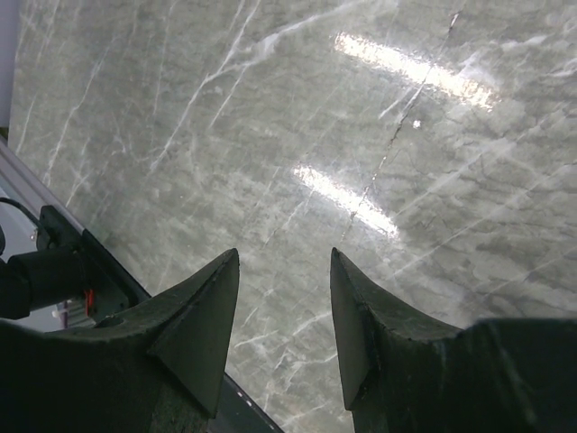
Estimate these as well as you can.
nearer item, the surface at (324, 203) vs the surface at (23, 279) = The surface at (324, 203).
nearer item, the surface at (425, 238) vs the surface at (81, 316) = The surface at (425, 238).
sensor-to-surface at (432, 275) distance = 20.9cm.
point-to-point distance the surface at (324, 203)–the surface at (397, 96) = 8.1cm.
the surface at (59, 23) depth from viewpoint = 39.4cm.
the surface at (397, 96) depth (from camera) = 20.8cm.
